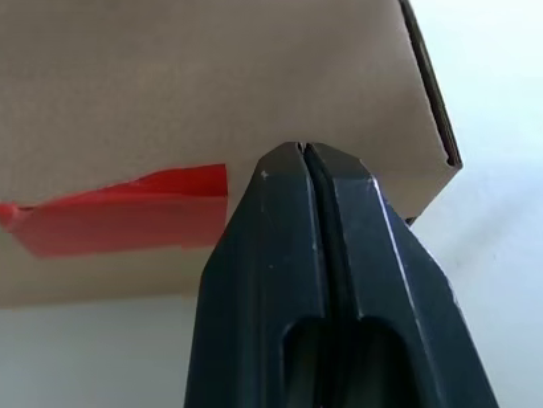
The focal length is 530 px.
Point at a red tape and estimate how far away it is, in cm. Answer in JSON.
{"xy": [174, 207], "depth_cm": 10.8}
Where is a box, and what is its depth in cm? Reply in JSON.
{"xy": [85, 11], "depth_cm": 13.2}
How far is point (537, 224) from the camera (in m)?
0.196
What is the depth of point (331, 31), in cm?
13.3
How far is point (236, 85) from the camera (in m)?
0.120
